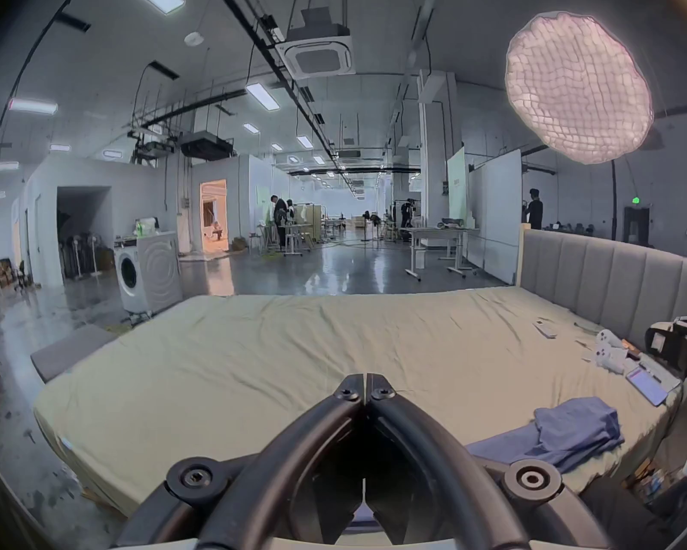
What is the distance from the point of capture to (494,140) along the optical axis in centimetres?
597.8

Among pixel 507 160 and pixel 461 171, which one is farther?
pixel 461 171

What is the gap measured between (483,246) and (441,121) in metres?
4.00

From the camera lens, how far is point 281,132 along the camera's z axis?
6.98 m

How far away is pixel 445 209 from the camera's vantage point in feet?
18.64

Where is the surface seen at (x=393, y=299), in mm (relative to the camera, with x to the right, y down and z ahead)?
(242, 122, 1180)

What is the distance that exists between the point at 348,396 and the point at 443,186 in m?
6.49

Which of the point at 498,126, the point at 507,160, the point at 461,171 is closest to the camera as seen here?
the point at 507,160

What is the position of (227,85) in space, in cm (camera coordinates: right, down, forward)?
(-322.7, -499.1, 479.5)

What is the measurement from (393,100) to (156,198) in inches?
320.24

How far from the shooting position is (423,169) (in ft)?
19.13

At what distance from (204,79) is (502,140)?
8953mm

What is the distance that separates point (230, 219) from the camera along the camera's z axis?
6909 mm

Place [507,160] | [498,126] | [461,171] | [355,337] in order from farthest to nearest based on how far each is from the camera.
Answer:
[498,126] > [461,171] > [507,160] > [355,337]

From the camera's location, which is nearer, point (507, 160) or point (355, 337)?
point (355, 337)

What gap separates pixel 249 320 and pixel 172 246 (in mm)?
2202

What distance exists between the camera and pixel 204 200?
22.892 feet

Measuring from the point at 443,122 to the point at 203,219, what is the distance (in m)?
7.66

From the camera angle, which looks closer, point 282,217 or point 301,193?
point 282,217

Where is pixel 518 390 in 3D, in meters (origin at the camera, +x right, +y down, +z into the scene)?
(0.420, 0.289, 0.453)

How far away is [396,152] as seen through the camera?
23.137 feet

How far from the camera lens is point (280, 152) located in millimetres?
7366

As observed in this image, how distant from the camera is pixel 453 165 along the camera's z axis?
410.6cm
